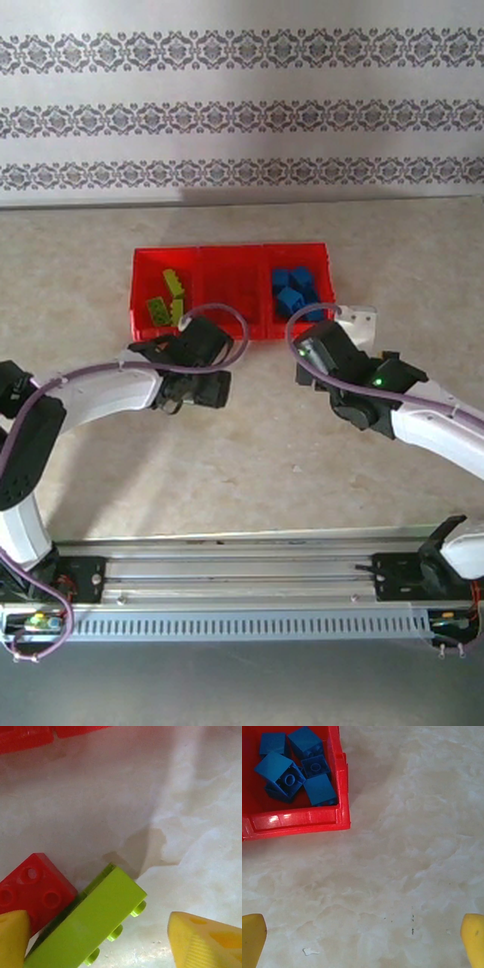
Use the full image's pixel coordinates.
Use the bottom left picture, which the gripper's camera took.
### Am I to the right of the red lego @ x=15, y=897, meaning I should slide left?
yes

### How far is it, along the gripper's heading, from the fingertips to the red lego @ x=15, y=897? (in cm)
0.6 cm

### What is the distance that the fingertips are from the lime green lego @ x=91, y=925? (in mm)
8 mm

